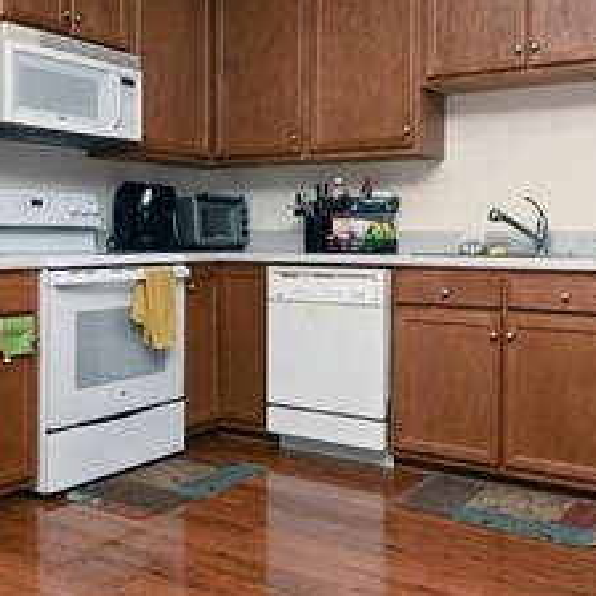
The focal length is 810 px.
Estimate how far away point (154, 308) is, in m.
3.33
